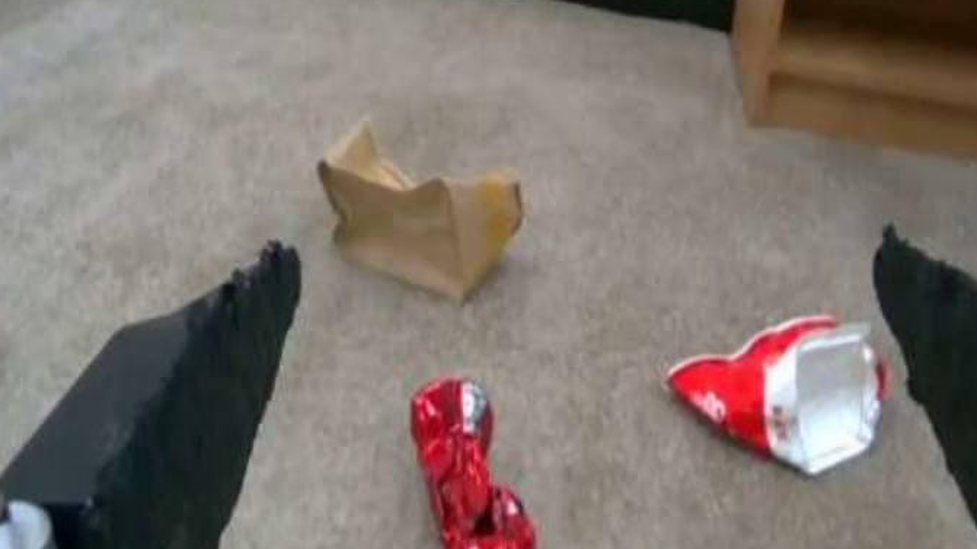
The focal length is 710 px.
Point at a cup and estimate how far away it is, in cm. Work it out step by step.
Position in the image: (789, 396)
Edges: (721, 429), (882, 366)
Apparent size = √((882 − 721)² + (429 − 366)²) = 173 px
Real size ≈ 12.7 cm
Depth = focal length × real size ÷ apparent size = 710 × 12.7 ÷ 173 = 52.1 cm
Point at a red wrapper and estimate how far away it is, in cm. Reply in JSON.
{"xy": [471, 490], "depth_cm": 41.4}
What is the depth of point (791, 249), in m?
0.74
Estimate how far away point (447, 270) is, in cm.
61.4
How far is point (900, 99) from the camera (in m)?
0.92
